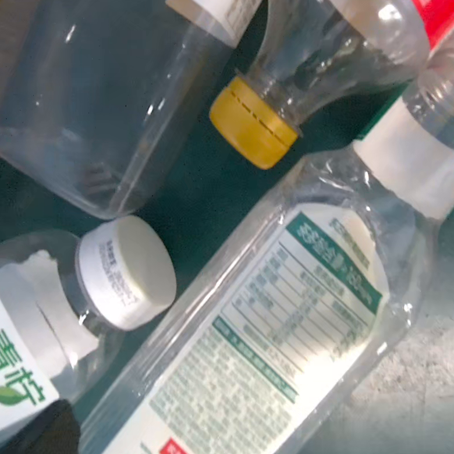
To centre the white-capped bottle at (297, 307) in the frame, would a left or right pan of the camera help?
Right.

Poking the white-capped bottle at (297, 307) so it moves toward the image's vertical centre line: right or left side?
Right.

